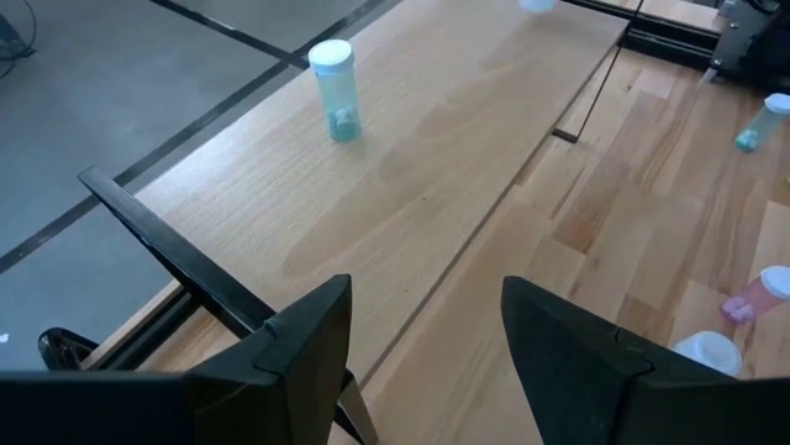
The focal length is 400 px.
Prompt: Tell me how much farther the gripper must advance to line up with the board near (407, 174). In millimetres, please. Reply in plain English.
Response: The fingertips would come level with the board near (407, 174) after a forward move of 162 mm.

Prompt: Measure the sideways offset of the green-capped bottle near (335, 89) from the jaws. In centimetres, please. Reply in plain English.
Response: Lining my fingers up with the green-capped bottle near (335, 89) takes a sideways move of 5.0 cm left.

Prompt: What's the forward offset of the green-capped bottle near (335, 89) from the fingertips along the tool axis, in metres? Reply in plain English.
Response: In the pointing direction, the distance still to close between the jaws and the green-capped bottle near (335, 89) is 0.168 m.

